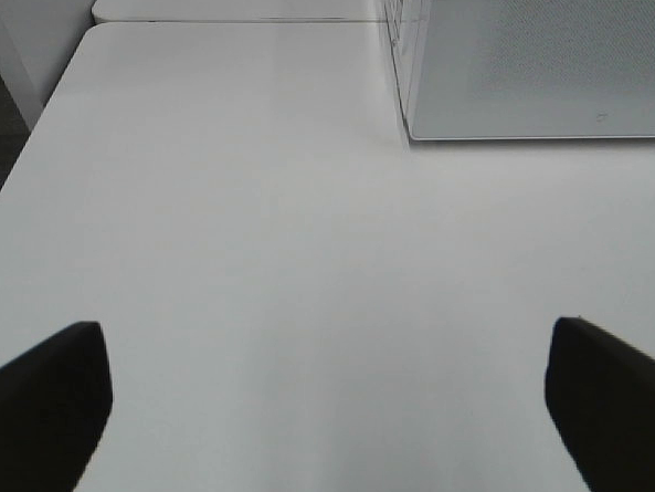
Q: How far is the spot at <643, 25> to the spot at <285, 387>, in centimeters? Leave out the unit.
A: 38.9
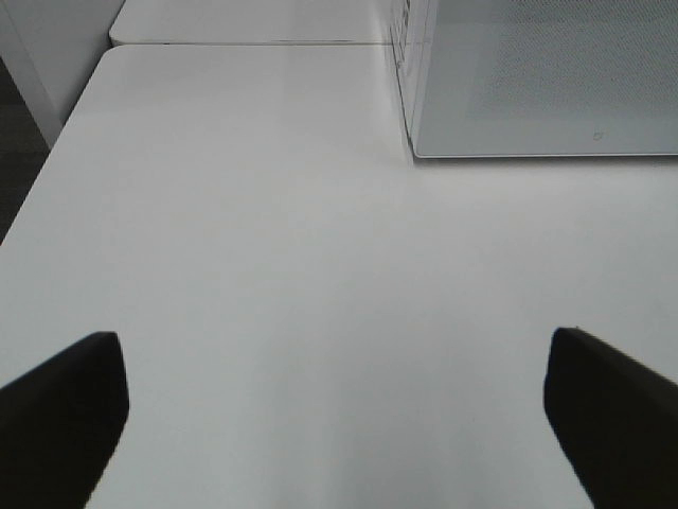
Q: How far is the spot at <386, 211> to the spot at <430, 283>, in centimeters? Leave out the unit.
A: 8.8
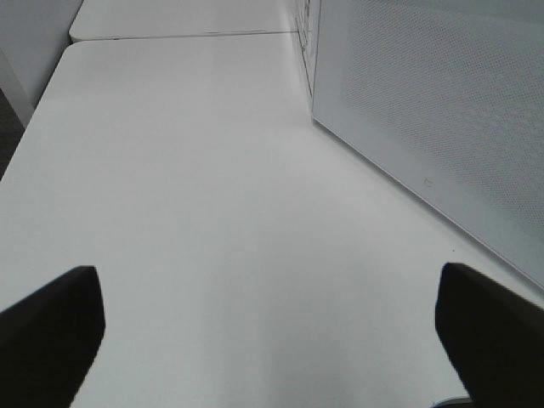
Q: How far is the spot at <235, 138> to the spot at <366, 328>, in centimeters? Leave out the unit.
A: 27.3
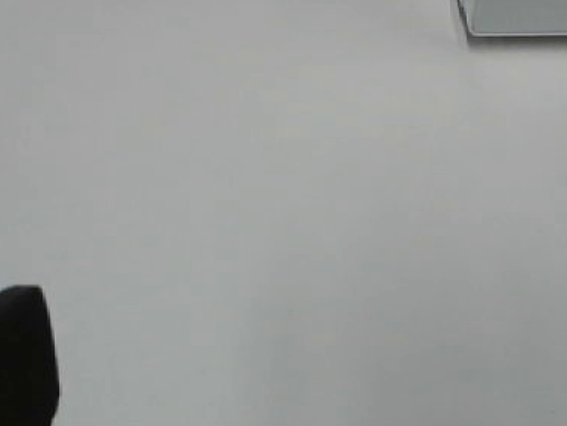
Q: How far is the spot at <333, 79> to the spot at <418, 123>, in centimeters? Leave out the unit.
A: 6.8
